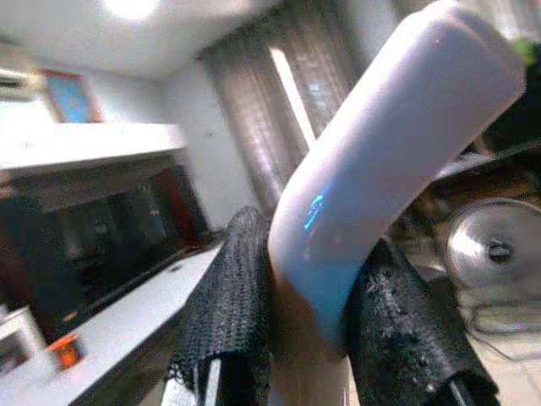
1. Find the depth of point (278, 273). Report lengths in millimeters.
Around 71 millimetres.
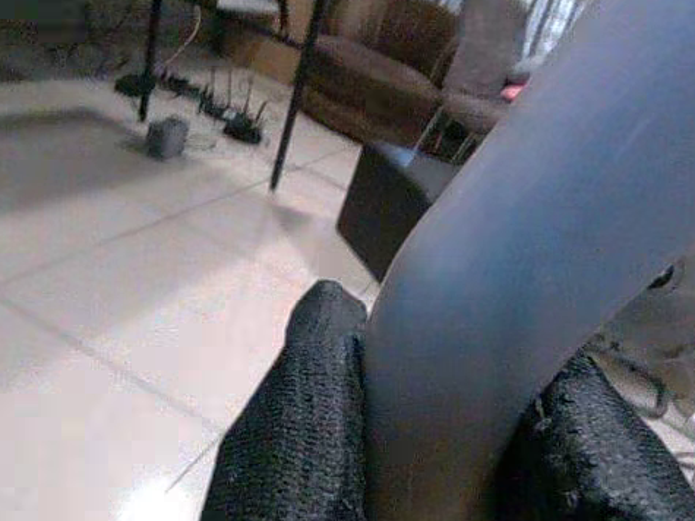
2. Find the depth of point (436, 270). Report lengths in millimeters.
Around 66 millimetres.
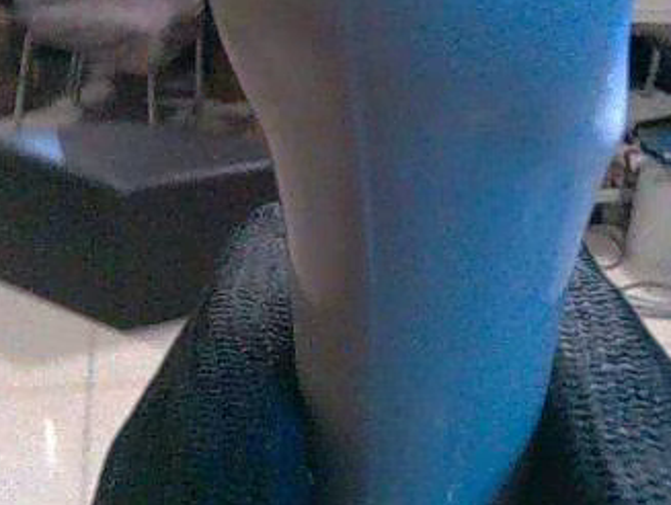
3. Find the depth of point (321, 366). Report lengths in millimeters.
Around 61 millimetres.
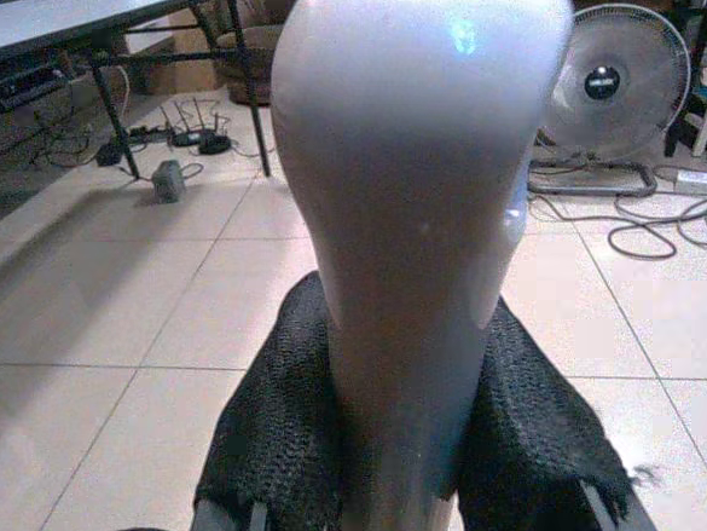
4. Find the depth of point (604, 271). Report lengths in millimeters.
Around 1111 millimetres.
